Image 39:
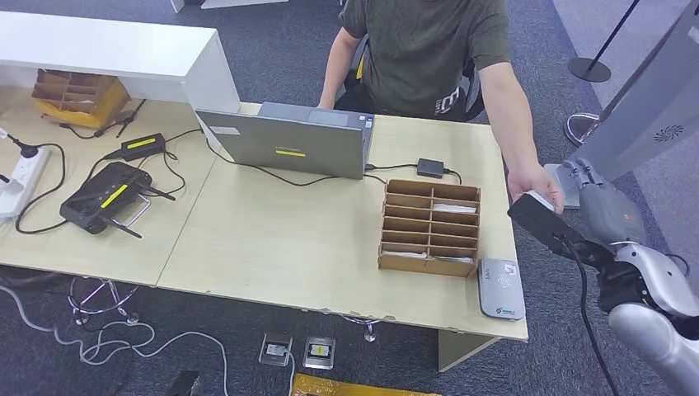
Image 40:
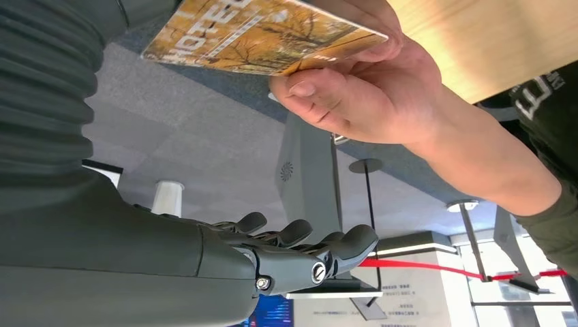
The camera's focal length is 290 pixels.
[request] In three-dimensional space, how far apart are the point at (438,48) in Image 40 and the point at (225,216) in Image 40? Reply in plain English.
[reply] About 3.633 m, straight-line.
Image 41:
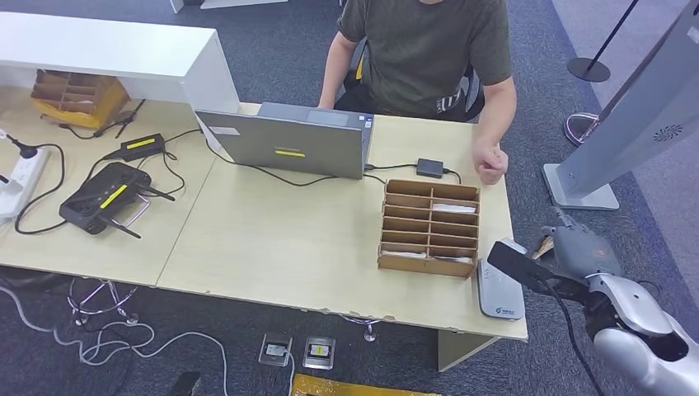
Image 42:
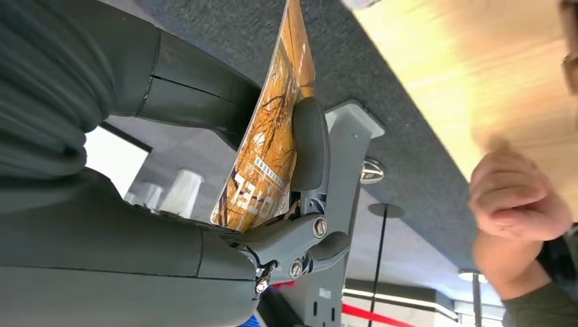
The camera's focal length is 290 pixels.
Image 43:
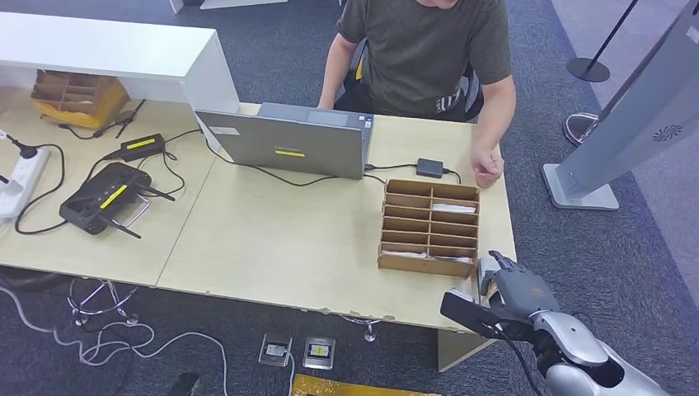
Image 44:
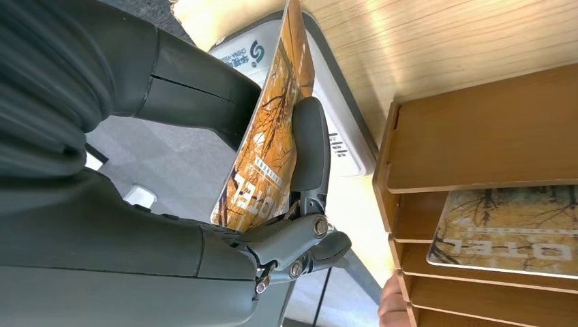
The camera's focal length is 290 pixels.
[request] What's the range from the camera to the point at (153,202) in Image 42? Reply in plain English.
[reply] 3.406 m, roughly.
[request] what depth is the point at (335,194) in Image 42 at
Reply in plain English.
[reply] Roughly 1.364 m.
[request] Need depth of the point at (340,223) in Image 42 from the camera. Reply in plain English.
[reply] 1.367 m from the camera.
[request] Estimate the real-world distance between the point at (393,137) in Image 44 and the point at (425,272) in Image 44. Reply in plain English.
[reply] Straight line: 0.087 m.
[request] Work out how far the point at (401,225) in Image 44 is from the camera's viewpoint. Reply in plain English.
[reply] 0.180 m, roughly.
